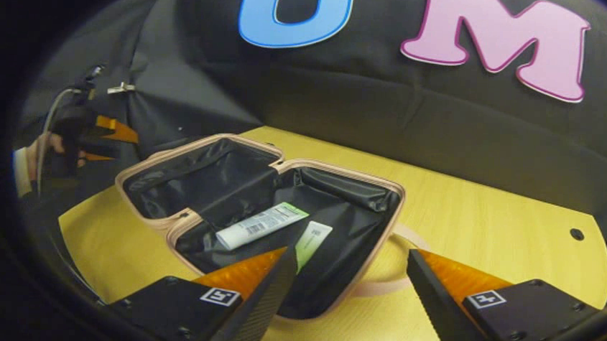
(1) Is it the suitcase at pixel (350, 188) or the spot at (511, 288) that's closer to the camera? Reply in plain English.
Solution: The spot at (511, 288) is the nearer one.
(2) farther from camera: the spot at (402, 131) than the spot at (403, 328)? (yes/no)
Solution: yes
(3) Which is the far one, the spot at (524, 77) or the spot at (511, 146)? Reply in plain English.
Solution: The spot at (511, 146) is farther.
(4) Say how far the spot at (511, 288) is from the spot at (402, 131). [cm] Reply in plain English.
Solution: Just about 44.9 cm.
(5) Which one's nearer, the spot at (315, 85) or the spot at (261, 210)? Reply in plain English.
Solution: Pretty sure it's the spot at (261, 210).
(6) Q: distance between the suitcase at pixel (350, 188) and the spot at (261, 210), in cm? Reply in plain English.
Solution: That's roughly 15.4 cm.
